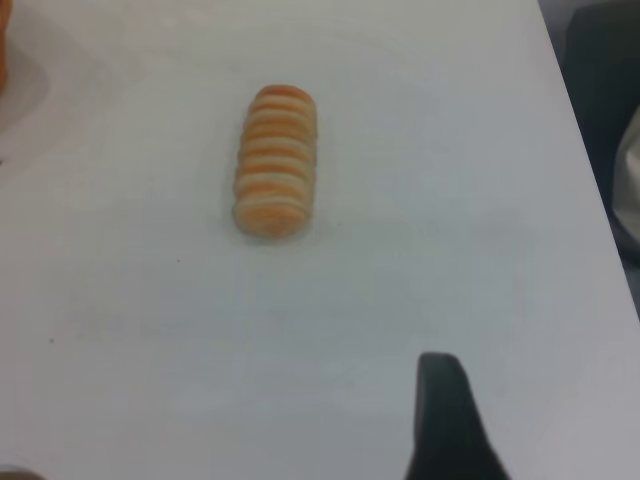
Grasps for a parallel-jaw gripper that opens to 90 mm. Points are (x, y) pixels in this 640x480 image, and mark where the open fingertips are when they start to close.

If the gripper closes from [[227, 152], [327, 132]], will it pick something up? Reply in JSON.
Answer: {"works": true}

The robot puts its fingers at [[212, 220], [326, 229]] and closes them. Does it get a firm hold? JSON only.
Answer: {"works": false, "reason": "off_balance"}

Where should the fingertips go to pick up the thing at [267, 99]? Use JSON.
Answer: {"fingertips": [[225, 161], [327, 171]]}

